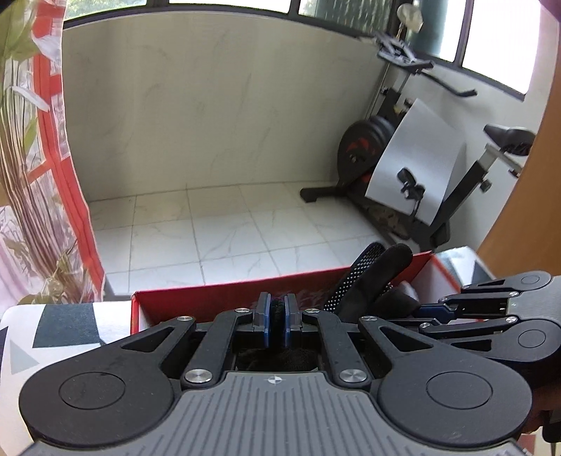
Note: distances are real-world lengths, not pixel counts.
The direct distance between the spot at <88, 158> and the spot at <260, 65> works out to 40.1 in.
The spot at <88, 158> is at a depth of 42.7 in.
Out of the spot at <323, 81> and the spot at <442, 104>, closest to the camera is the spot at <442, 104>.
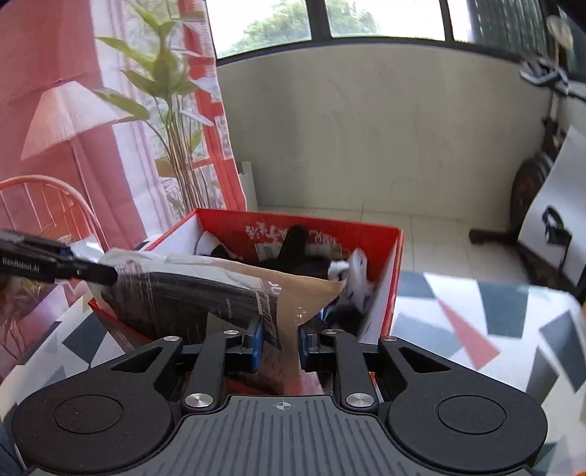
The direct distance between the spot at <86, 166> and the spot at <285, 203> works out to 56.6 in.
The spot at <398, 92> is at a depth of 44.1 in.
Out of the spot at <451, 316> and the spot at <204, 83>, closest to the camera is the spot at <451, 316>.
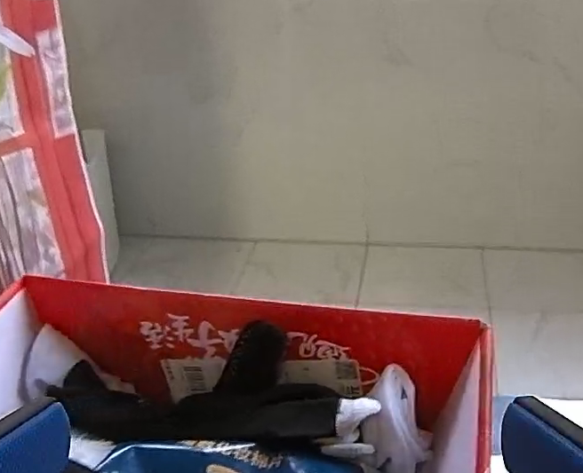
The direct distance between the spot at <373, 199> and the spot at <267, 342> works out to 52.5 in.
The spot at <267, 342> is at a depth of 15.2 in.
Out of the spot at <292, 464> and the spot at <310, 382>, closest to the camera is the spot at <292, 464>.
